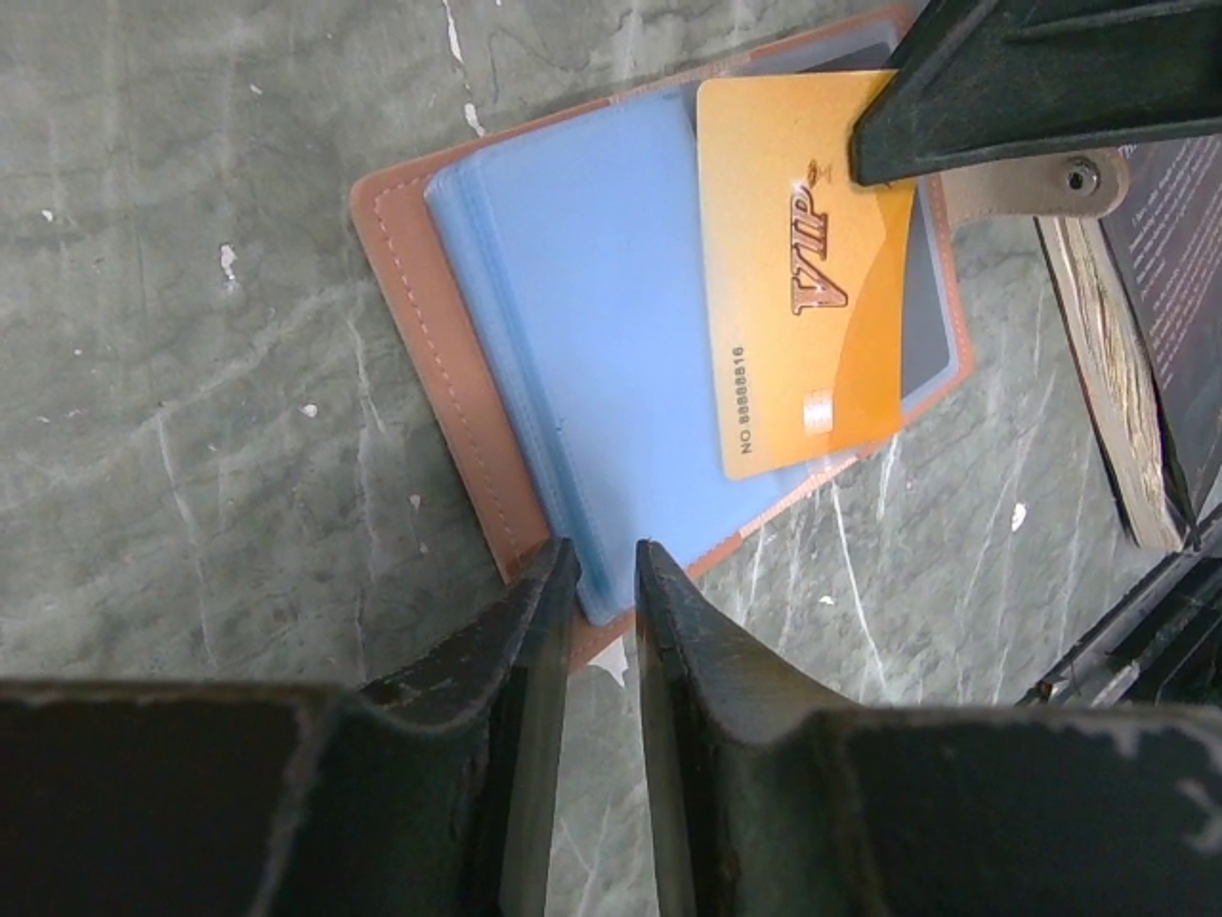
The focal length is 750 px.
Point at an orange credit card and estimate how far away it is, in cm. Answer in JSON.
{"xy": [804, 243], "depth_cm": 16.6}
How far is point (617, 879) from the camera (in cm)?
17.8
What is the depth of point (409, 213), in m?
0.125
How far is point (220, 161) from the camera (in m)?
0.114
